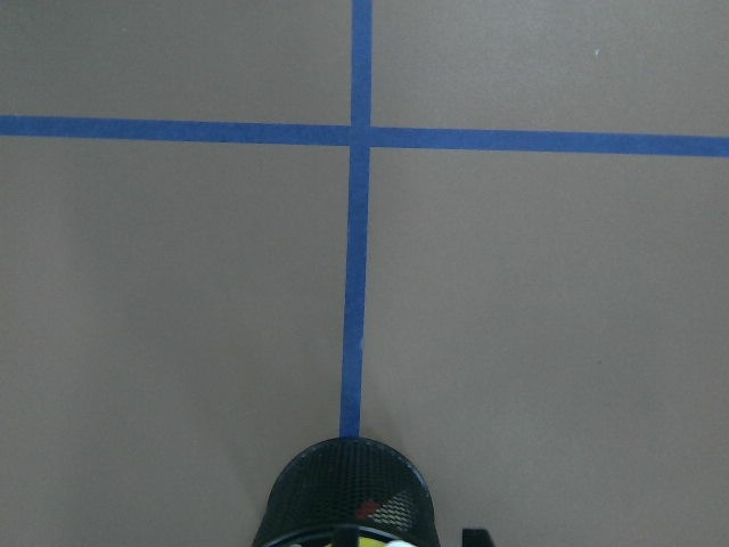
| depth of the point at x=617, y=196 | 10.2 inches |
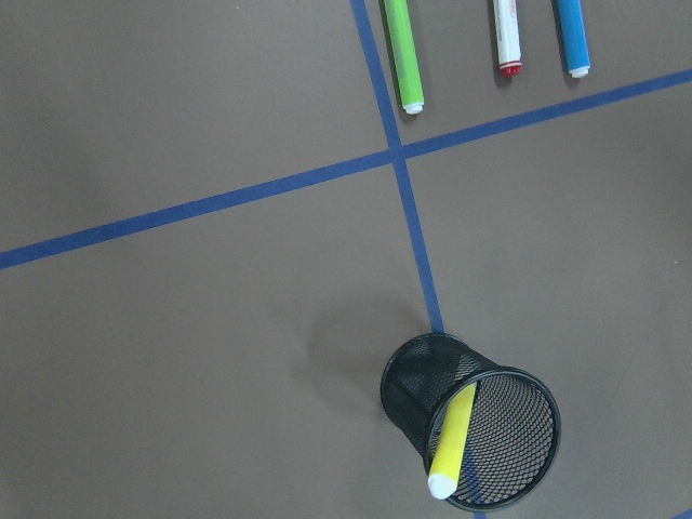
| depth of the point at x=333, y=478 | 14.5 inches |
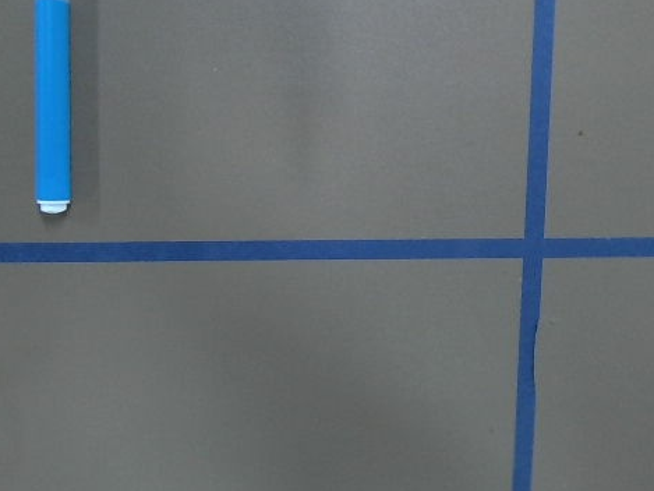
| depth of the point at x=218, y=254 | 12.6 inches |
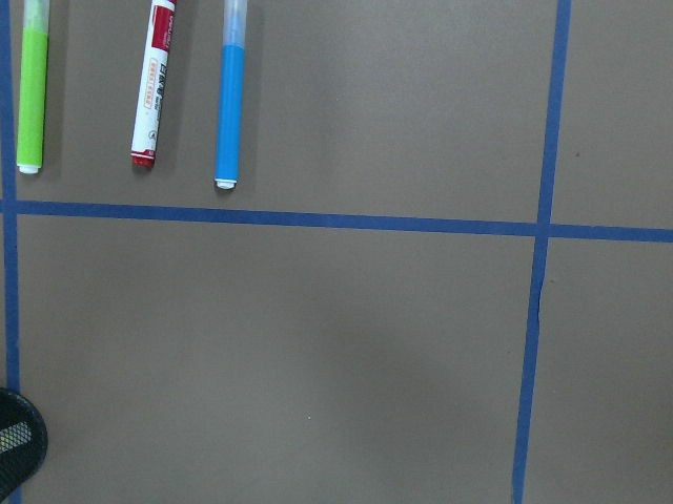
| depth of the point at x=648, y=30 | 13.8 inches |
